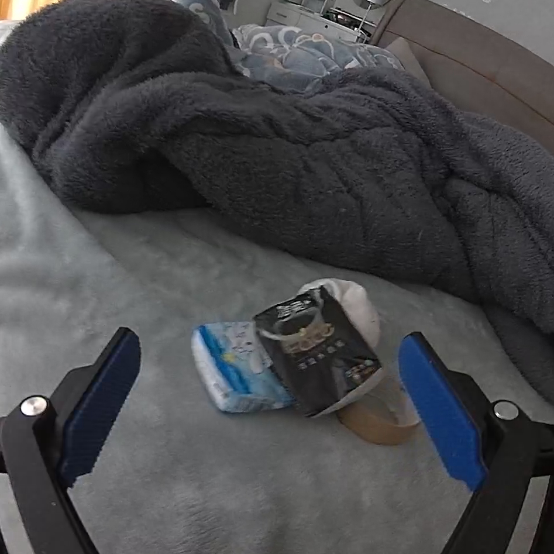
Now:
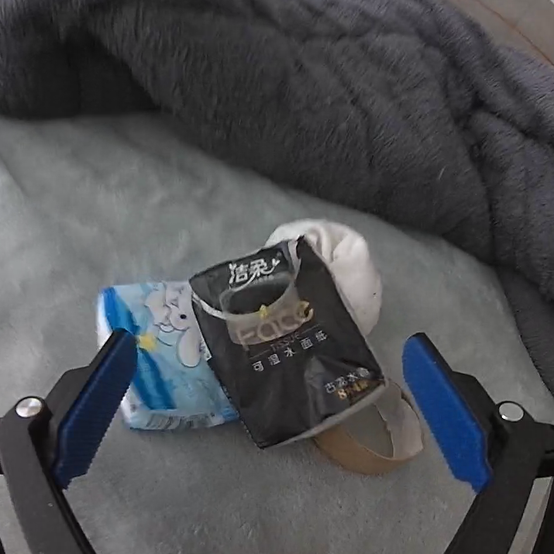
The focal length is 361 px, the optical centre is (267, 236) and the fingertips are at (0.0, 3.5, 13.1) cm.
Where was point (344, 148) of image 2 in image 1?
[345, 226]
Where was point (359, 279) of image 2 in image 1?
[362, 312]
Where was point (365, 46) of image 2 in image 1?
[354, 143]
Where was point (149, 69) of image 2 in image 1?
[207, 181]
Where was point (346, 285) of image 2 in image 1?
[354, 316]
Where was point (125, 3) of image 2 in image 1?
[189, 133]
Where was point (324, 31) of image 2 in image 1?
[322, 136]
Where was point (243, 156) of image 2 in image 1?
[272, 239]
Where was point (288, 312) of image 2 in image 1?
[317, 331]
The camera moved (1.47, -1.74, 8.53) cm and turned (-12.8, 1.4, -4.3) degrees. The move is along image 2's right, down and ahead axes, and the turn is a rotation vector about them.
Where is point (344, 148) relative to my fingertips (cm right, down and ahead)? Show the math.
Same point in image 1: (345, 226)
Lens distortion: small
Without the rotation = (345, 226) rotated by (12.8, -1.4, 4.3) degrees = (342, 150)
Parallax in x = 342 − 344 = -2 px, too small to triangulate
Estimated depth ≈ 23.0 cm
Right of the camera ≈ 5.1 cm
Down from the camera ≈ -5.8 cm
From the fingertips = (right, down, depth) − fingertips = (5.1, -5.8, 23.0) − (0.0, 3.5, 13.1) = (5.1, -9.3, 9.9) cm
Between the fingers? no
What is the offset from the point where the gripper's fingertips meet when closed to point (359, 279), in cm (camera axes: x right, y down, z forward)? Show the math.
Same point in image 1: (362, 312)
Lens distortion: too large to triangulate
Estimated depth ≈ 16.3 cm
Right of the camera ≈ 4.3 cm
Down from the camera ≈ 2.0 cm
From the fingertips = (right, down, depth) − fingertips = (4.3, 2.0, 16.3) − (0.0, 3.5, 13.1) = (4.3, -1.5, 3.2) cm
Between the fingers? no
